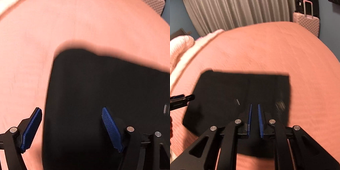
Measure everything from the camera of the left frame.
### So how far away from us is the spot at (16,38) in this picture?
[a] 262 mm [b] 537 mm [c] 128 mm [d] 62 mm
a

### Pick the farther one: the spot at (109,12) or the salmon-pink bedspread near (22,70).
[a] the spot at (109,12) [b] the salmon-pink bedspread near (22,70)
a

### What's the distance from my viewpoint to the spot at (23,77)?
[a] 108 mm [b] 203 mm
b

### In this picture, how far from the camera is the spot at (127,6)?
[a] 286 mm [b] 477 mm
b

